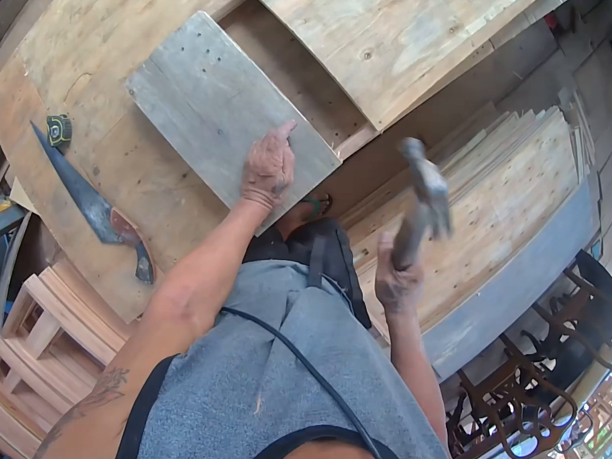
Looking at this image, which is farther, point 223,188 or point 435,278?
point 435,278

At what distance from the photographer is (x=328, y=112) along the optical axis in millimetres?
576

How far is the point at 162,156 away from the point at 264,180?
25.6 cm

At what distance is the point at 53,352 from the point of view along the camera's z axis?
70.1cm

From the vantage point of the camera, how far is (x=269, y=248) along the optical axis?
24.93 inches

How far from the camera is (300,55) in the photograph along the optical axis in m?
0.542

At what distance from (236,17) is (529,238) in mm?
1388

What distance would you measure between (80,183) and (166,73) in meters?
0.331

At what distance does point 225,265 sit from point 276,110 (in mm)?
277

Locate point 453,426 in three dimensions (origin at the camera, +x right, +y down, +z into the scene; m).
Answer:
(1.211, 1.648, 1.931)

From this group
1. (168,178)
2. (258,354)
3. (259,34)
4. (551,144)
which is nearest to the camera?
(258,354)

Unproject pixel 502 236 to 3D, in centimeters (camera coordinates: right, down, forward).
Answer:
(80.8, 4.3, 107.7)

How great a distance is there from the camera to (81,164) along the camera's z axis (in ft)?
1.763

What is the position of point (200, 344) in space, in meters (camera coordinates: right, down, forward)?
(-0.104, 0.116, 0.278)

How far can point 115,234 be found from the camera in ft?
1.922

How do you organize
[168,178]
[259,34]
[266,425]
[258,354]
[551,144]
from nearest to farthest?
1. [266,425]
2. [258,354]
3. [259,34]
4. [168,178]
5. [551,144]

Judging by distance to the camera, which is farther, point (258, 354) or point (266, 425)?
point (258, 354)

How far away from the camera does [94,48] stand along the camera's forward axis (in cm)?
46.2

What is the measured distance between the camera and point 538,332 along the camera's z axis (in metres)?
1.852

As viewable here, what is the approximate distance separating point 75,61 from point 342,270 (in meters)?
0.773

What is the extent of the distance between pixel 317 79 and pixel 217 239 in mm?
374

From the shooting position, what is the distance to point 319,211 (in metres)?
1.338

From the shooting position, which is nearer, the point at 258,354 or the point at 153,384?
the point at 153,384
